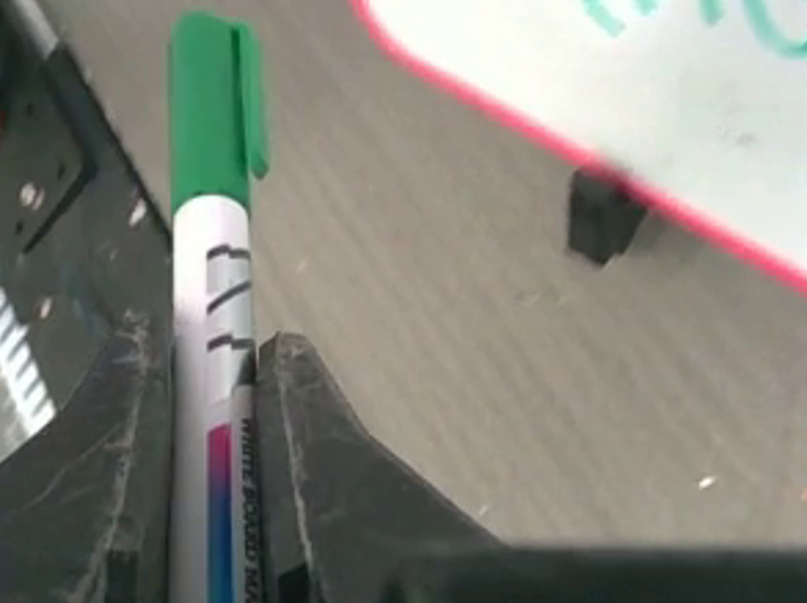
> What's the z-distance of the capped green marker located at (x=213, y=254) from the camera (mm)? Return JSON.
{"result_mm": 148}
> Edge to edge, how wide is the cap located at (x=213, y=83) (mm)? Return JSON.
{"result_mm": 13}
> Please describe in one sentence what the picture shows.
A dark gripper holds a white marker with a green cap above a greyish surface, beside a pink-edged whiteboard bearing green writing.
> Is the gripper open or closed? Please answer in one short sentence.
The gripper is closed around a marker.
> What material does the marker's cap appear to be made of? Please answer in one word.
Plastic
